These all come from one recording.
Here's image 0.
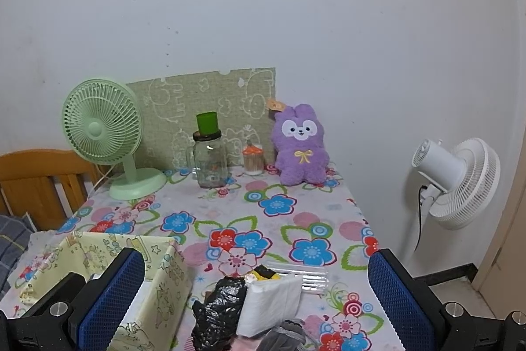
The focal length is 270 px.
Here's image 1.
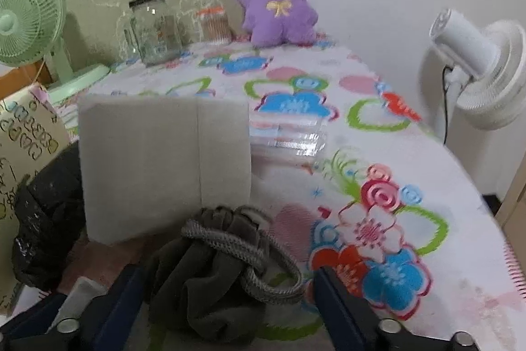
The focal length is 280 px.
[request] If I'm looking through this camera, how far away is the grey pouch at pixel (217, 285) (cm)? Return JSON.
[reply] {"answer_cm": 10.6}
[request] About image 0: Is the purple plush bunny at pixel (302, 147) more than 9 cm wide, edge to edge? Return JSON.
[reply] {"answer": true}
